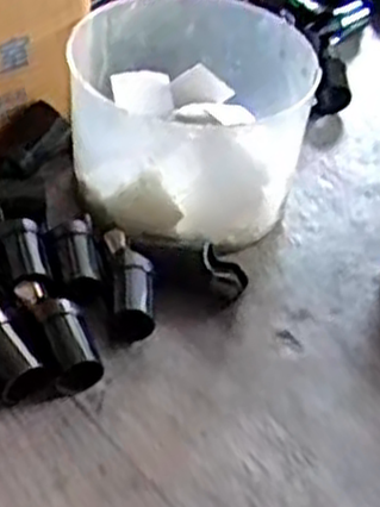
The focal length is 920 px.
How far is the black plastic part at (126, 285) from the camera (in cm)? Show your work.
Edge pixels: (117, 228), (131, 342)
True span ≈ 5.0 cm
Span in pixels = √((131 - 117)² + (342 - 228)²) = 115 px
Distance from the camera = focal length × true span / span in pixels = 920 × 5.0 / 115 = 40.0 cm
